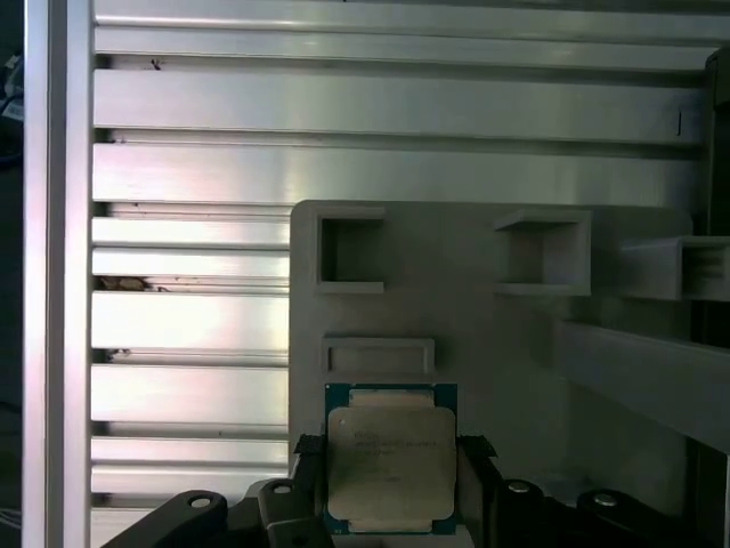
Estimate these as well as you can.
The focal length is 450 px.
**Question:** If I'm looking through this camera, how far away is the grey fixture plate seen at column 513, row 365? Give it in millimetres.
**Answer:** 240 mm

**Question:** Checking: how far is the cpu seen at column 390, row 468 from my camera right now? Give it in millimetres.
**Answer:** 143 mm

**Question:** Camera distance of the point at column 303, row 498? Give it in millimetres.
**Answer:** 105 mm

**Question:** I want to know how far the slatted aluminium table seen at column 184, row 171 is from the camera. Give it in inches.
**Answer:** 9.4 in

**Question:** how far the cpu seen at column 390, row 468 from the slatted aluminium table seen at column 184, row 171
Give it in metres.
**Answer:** 0.185 m

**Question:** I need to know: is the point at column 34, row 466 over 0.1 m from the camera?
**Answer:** yes

